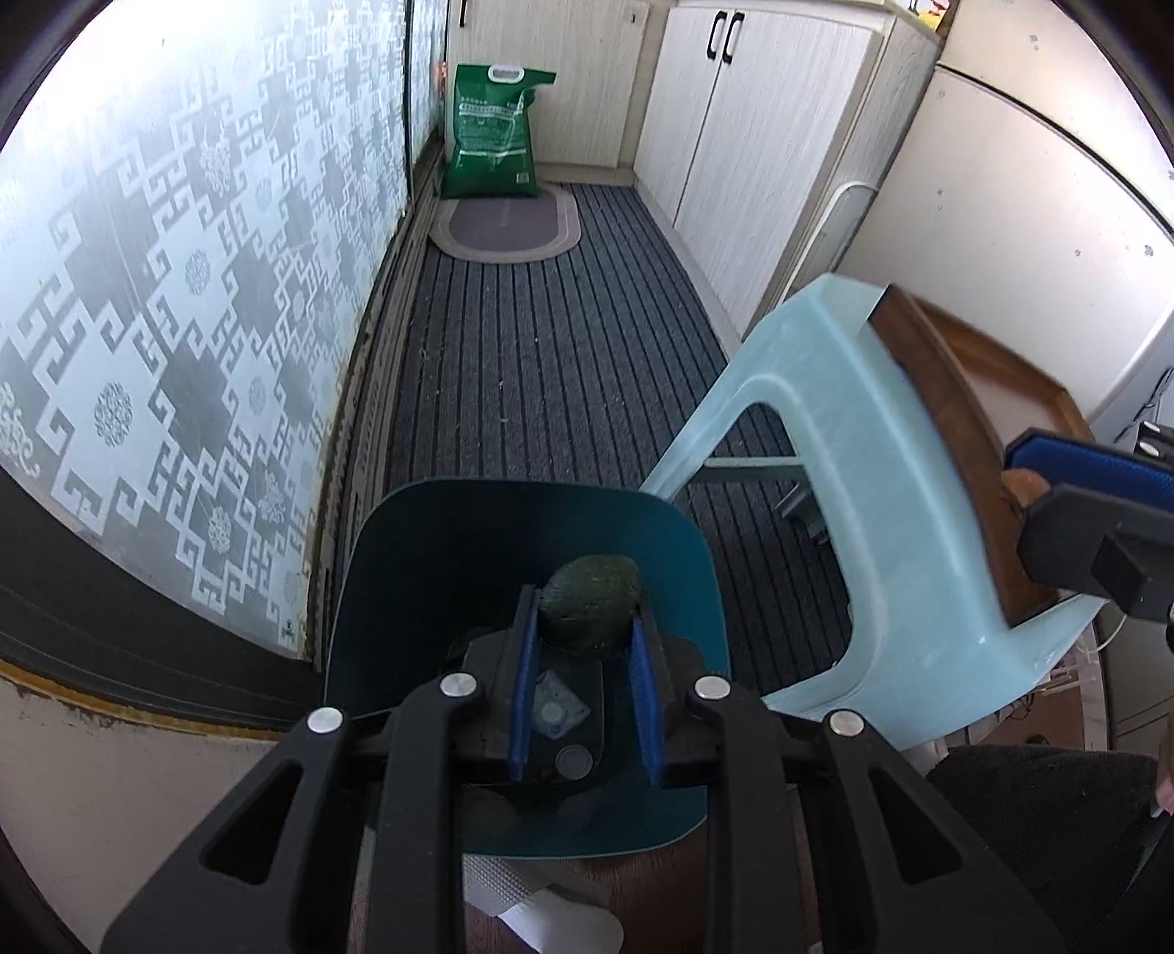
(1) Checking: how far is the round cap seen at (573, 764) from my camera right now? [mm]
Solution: 416 millimeters
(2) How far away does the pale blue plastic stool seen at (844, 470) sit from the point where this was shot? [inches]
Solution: 8 inches
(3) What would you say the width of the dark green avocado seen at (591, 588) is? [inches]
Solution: 1 inch
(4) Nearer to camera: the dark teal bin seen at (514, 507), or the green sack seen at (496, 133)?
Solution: the dark teal bin
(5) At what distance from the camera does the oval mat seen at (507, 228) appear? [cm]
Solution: 97 centimeters
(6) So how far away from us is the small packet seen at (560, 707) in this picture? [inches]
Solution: 17 inches
